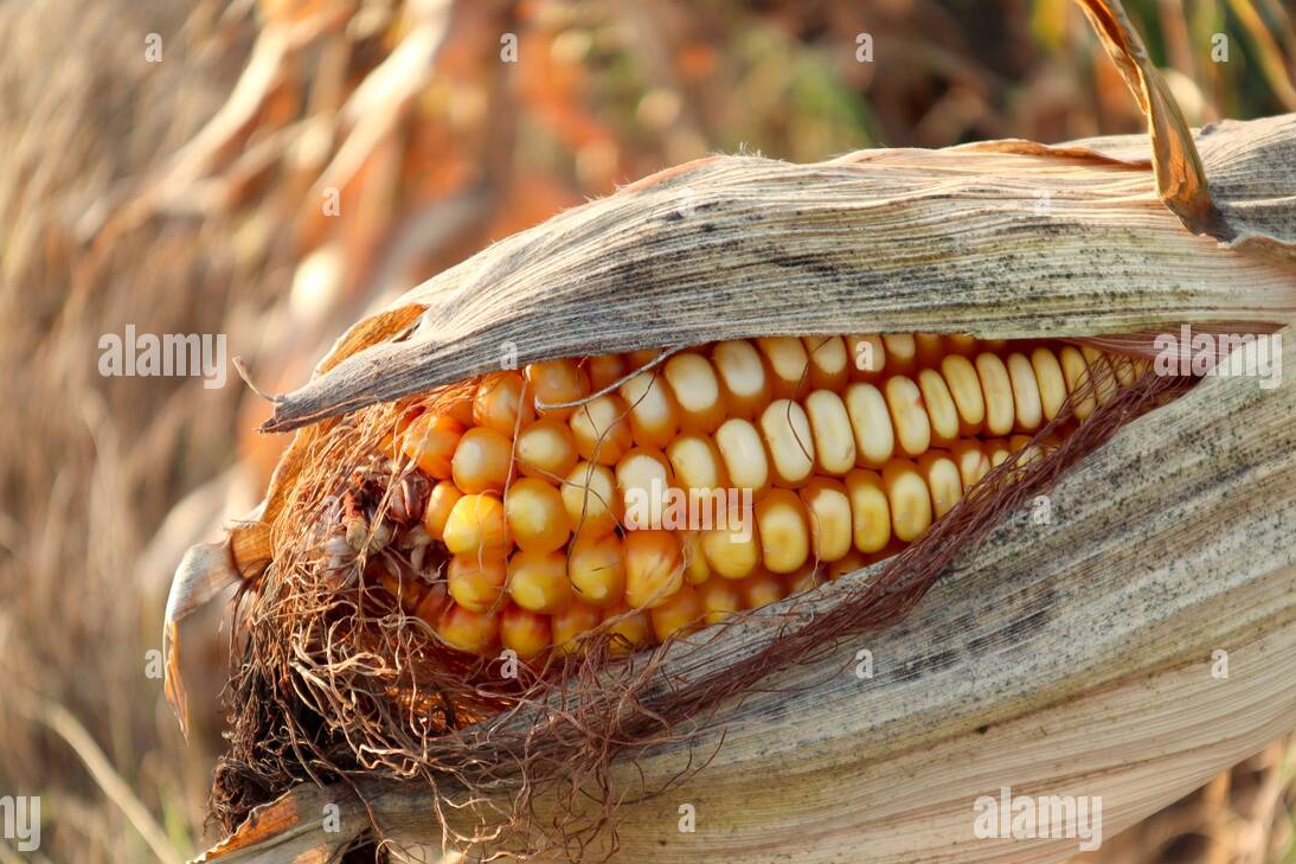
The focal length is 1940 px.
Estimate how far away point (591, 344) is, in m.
0.245
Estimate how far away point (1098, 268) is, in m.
0.261
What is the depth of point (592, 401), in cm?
24.9
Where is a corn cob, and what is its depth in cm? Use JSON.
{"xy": [720, 462], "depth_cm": 25.1}
